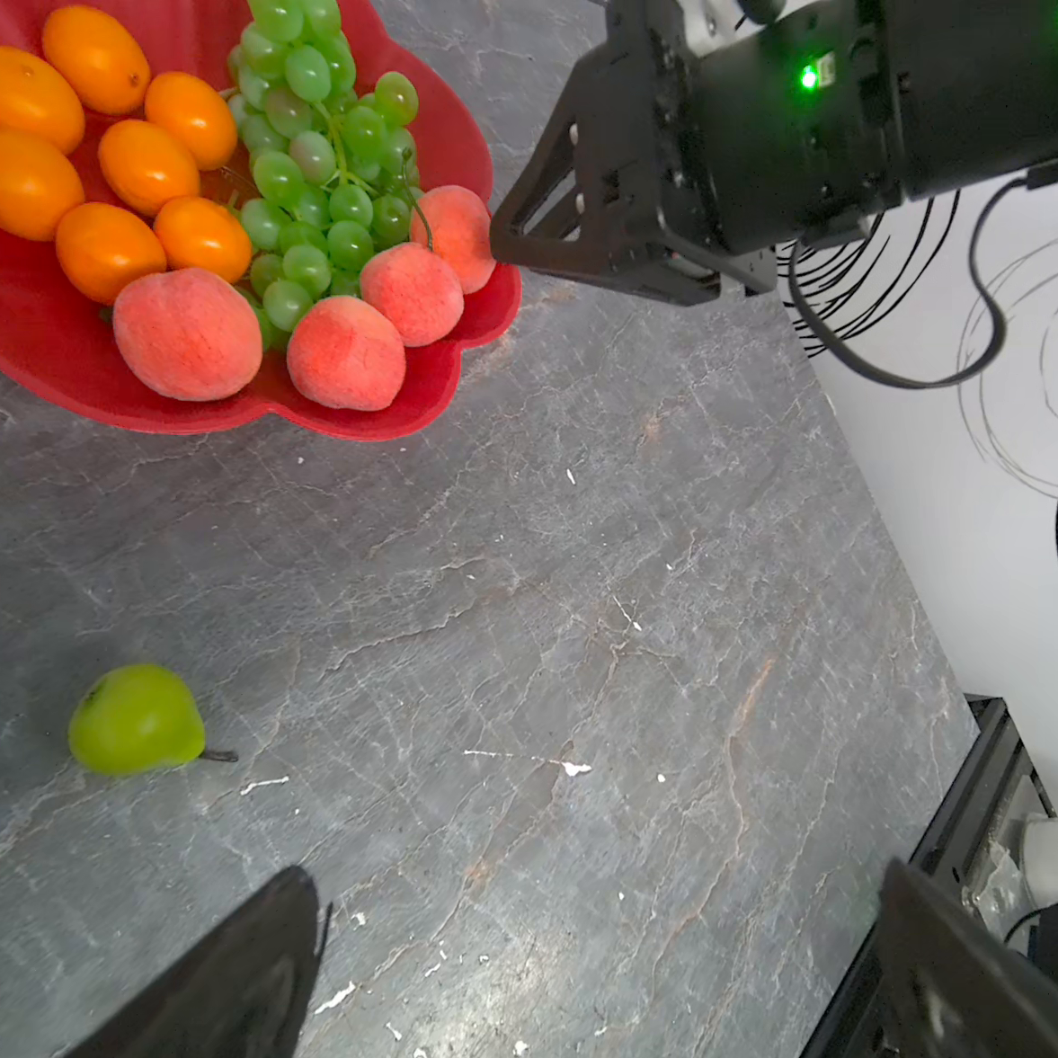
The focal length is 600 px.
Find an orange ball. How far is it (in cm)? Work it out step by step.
Location: (148, 163)
Opposite edges: (108, 182), (183, 145)
Apparent size = √((183 − 108)² + (182 − 145)²) = 84 px
Physical size ≈ 3.1 cm
Distance from the camera = focal length × physical size ÷ apparent size = 600 × 3.1 ÷ 84 = 22.1 cm
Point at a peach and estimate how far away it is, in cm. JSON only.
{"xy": [190, 346], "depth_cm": 19.7}
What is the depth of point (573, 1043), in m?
0.256
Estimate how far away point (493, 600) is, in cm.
29.7
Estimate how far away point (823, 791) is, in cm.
40.0
